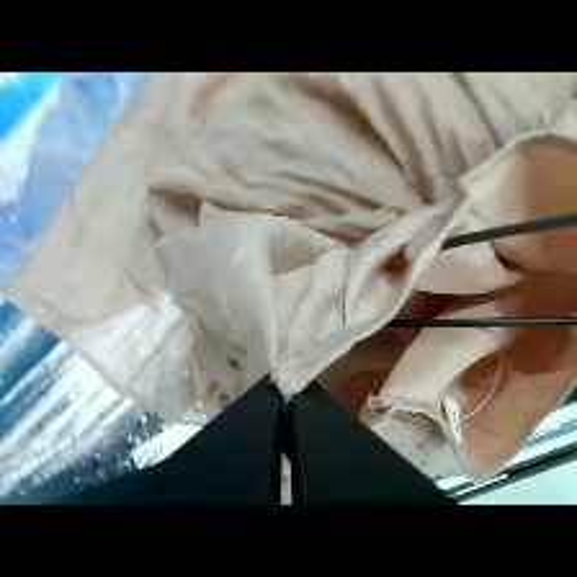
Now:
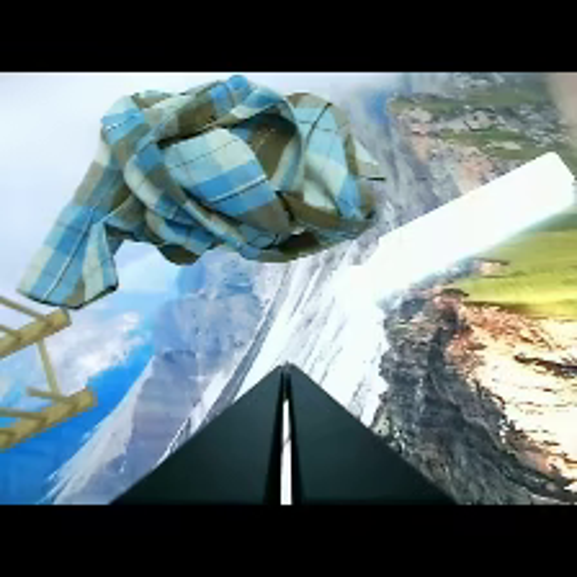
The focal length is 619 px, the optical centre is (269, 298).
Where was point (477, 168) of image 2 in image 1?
out of view
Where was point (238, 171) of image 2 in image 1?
out of view
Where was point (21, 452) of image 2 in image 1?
out of view
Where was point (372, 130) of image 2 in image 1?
out of view
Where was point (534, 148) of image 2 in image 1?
out of view
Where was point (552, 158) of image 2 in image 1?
out of view
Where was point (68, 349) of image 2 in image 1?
out of view
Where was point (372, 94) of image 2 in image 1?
out of view
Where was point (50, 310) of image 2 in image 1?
out of view
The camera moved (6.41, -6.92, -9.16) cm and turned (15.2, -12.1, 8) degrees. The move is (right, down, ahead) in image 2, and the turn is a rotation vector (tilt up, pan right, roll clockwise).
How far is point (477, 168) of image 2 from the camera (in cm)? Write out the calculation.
In image 1: out of view, so can't triangulate
Depth by eye ~ 66.5 cm
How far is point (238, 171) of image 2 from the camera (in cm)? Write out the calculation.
In image 1: out of view, so can't triangulate
Depth by eye ~ 58.8 cm
